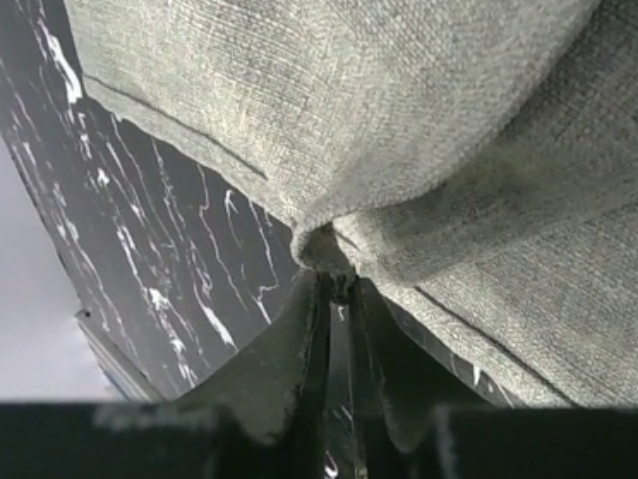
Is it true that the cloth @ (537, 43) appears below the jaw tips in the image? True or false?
False.
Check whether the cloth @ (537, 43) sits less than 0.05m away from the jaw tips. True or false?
False.
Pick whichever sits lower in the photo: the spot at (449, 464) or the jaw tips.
The spot at (449, 464).
